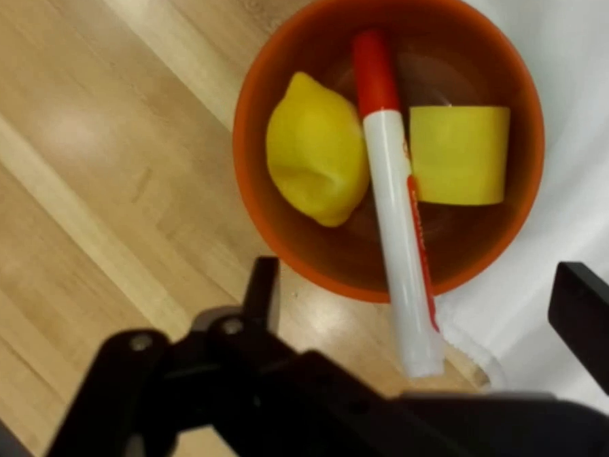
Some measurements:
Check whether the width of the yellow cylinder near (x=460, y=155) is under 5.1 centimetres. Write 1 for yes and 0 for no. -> 1
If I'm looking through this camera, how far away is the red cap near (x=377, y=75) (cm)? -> About 19.9 centimetres.
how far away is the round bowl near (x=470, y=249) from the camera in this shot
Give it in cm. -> Depth: 21.1 centimetres.
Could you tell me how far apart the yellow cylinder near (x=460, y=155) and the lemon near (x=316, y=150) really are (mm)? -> They're about 55 millimetres apart.
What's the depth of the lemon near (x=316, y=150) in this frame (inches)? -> 7.8 inches from the camera.
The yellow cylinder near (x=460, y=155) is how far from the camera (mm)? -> The camera is 185 millimetres from the yellow cylinder near (x=460, y=155).
